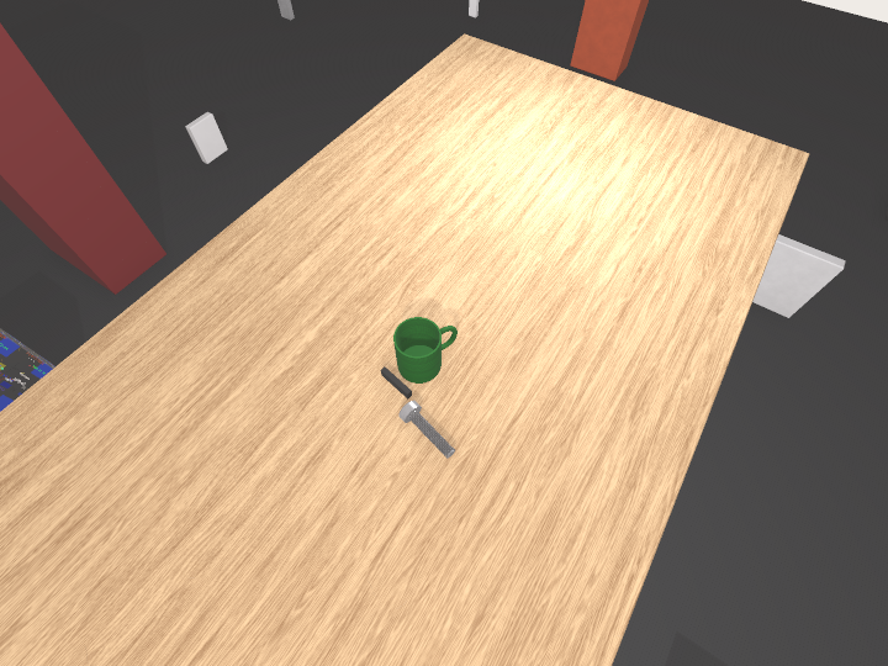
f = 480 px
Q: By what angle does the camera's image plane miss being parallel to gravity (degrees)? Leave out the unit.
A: 58
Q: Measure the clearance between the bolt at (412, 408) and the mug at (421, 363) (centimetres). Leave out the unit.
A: 4
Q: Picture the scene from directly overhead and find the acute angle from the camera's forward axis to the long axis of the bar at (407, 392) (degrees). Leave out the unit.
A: 48
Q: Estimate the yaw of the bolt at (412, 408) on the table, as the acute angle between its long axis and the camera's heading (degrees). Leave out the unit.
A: 44
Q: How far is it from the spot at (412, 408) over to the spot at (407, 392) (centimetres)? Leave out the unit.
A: 4
